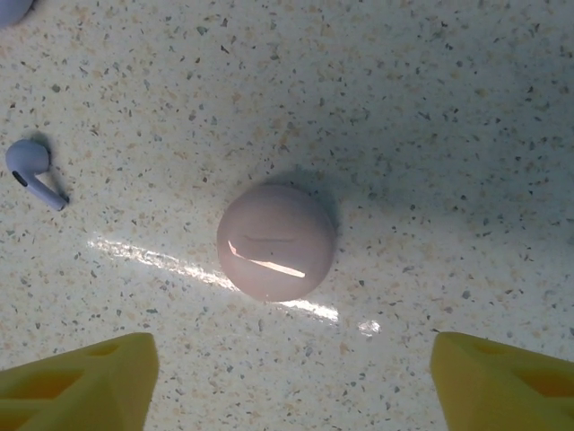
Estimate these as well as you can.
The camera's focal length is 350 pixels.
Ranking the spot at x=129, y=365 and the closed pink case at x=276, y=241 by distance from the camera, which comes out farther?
The closed pink case at x=276, y=241
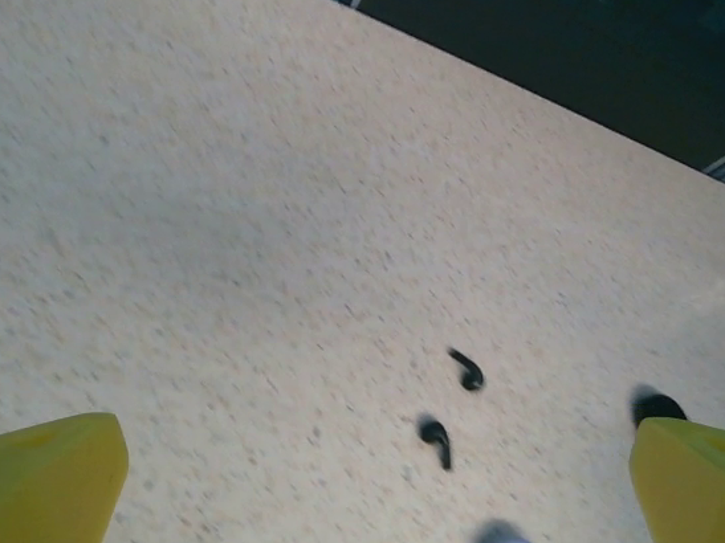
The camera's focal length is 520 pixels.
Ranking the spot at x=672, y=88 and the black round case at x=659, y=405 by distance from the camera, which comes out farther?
The spot at x=672, y=88
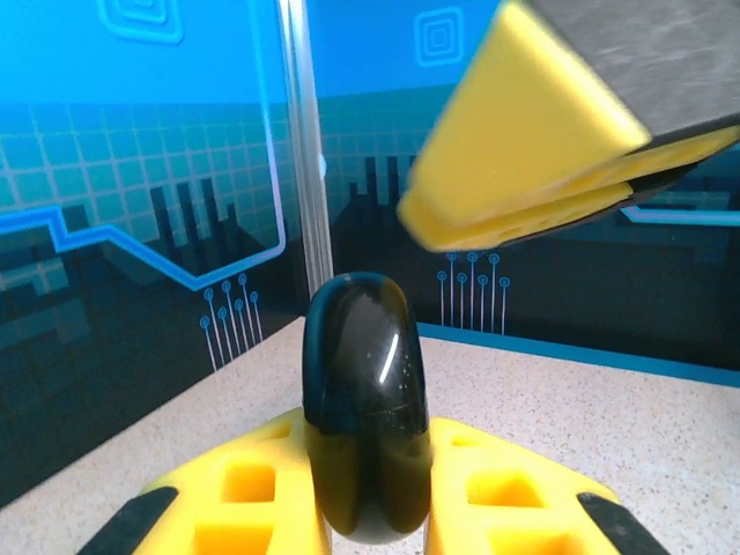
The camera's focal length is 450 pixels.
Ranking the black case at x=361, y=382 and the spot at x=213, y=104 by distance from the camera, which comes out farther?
The spot at x=213, y=104
